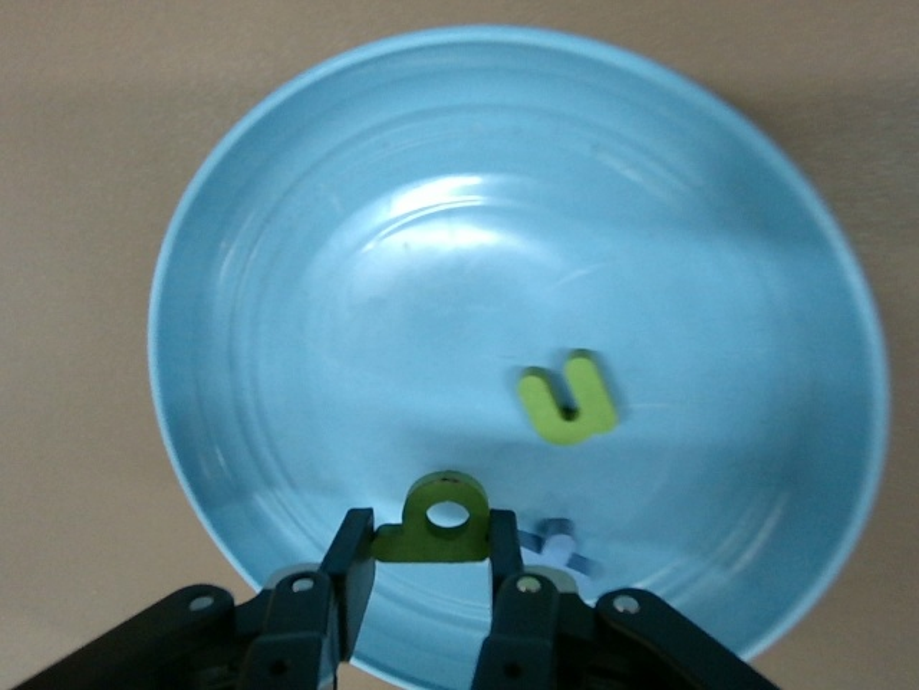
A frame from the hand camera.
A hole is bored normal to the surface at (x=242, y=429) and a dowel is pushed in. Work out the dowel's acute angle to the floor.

59°

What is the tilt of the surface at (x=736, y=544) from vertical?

53°

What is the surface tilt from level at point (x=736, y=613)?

60°

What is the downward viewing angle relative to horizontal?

67°

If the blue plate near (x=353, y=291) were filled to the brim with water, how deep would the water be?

24 mm

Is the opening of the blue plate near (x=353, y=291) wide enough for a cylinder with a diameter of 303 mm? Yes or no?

no

